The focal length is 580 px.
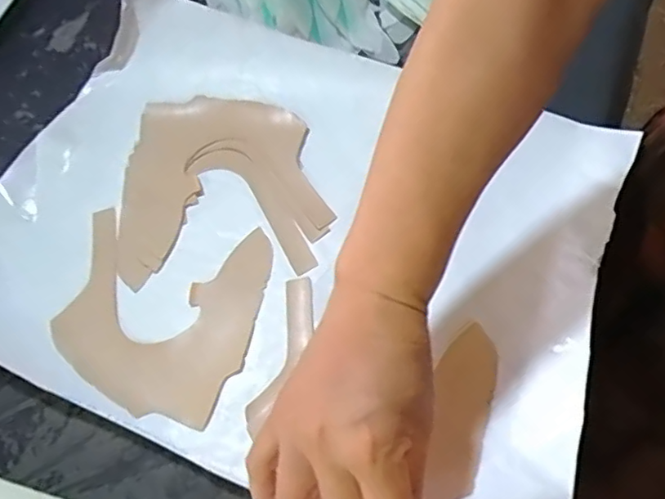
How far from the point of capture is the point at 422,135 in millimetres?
290

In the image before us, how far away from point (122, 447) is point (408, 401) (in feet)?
0.73

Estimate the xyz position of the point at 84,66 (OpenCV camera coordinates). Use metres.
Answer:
(-0.247, -0.182, 0.579)

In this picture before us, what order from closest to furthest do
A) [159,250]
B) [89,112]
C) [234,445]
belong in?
[234,445], [159,250], [89,112]

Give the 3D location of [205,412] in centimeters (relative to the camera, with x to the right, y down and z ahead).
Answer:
(-8.5, 11.0, 39.0)

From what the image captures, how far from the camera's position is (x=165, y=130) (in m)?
0.51

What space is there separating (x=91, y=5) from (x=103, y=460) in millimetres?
464

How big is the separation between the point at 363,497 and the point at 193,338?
195 millimetres

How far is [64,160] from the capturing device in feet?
1.64

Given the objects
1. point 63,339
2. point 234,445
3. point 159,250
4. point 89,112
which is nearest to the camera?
point 234,445

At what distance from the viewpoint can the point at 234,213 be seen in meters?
0.48

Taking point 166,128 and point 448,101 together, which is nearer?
point 448,101

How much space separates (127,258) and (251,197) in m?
0.11

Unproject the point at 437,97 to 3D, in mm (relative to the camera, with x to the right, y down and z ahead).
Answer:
(51, -74, 285)

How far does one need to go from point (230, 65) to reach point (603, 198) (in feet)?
1.11

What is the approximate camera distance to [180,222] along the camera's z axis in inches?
18.87

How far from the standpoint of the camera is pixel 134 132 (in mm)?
533

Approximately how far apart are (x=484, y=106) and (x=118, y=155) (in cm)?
36.0

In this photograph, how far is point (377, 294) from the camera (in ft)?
0.98

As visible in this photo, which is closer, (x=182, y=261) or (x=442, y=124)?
(x=442, y=124)

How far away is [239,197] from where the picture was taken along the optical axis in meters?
0.49

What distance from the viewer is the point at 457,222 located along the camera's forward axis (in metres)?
0.30

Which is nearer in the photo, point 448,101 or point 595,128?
point 448,101
